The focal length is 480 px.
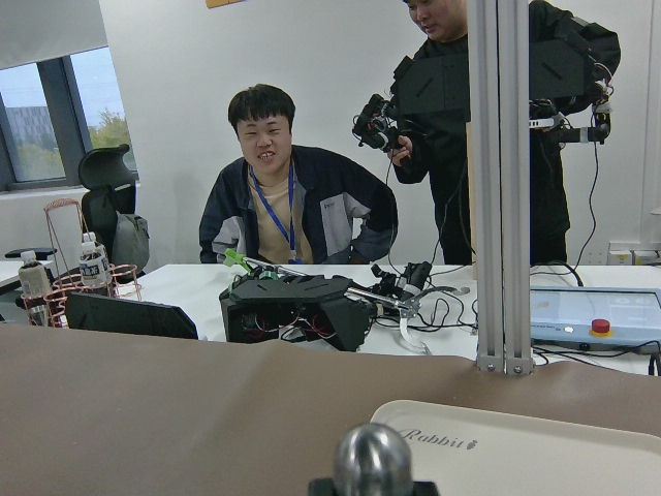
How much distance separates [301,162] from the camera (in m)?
1.620

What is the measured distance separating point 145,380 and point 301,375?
0.242 m

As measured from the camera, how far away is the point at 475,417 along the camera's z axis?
0.539 metres

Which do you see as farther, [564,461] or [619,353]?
[619,353]

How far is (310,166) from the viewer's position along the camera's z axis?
63.94 inches

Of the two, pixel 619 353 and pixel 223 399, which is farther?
pixel 619 353

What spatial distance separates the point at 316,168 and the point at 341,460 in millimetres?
1518

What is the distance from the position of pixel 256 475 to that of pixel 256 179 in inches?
48.10

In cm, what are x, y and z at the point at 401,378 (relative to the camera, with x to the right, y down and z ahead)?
(9.3, 17.8, 64.2)

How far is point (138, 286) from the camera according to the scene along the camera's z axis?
1.410 meters

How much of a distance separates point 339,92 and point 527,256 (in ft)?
7.153

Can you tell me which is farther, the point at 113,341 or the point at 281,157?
the point at 281,157

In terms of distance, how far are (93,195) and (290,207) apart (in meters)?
1.242

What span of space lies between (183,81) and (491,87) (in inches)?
103.96

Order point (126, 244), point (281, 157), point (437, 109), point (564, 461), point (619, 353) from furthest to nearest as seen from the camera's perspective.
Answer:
point (126, 244)
point (281, 157)
point (437, 109)
point (619, 353)
point (564, 461)

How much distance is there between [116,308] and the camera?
0.954 m

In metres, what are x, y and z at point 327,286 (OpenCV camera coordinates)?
(-0.008, 0.080, 0.953)

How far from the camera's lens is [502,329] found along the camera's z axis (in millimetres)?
605

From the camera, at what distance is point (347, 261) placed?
1741 mm

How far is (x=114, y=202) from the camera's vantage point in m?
2.477

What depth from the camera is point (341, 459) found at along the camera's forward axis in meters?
0.149

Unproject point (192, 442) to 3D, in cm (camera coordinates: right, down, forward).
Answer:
(-16.5, 23.3, 56.6)

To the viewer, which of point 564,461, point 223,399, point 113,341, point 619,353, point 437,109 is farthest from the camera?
point 437,109
